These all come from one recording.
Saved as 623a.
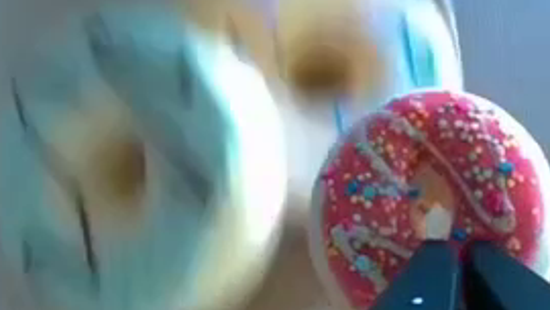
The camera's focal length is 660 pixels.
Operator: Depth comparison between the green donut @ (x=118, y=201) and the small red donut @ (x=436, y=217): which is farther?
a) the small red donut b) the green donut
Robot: b
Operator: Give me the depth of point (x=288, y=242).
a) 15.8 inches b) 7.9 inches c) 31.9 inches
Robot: b
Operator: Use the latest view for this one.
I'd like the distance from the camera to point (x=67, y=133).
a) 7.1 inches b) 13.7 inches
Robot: a
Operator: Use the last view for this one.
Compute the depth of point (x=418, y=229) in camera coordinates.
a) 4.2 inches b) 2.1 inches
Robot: a
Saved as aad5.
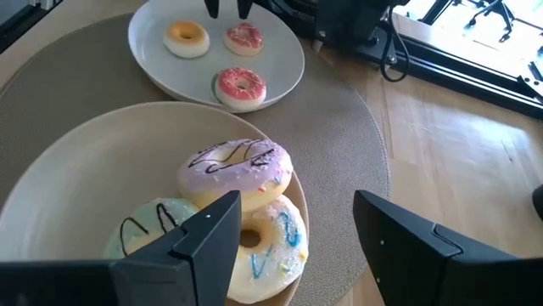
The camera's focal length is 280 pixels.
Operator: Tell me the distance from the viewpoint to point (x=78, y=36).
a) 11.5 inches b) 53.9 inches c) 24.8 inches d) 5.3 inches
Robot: a
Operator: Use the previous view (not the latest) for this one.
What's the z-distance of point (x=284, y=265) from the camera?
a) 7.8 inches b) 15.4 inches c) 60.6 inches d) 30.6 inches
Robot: a
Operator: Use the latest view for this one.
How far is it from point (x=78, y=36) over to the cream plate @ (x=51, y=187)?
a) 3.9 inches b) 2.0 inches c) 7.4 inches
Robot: c
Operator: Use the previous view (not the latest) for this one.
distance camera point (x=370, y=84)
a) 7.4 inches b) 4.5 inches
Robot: a
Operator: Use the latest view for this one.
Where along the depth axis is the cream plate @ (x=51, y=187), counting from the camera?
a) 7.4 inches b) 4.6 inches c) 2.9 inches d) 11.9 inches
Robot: a
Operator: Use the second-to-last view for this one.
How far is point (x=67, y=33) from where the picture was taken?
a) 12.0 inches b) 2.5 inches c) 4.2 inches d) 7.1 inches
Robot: d
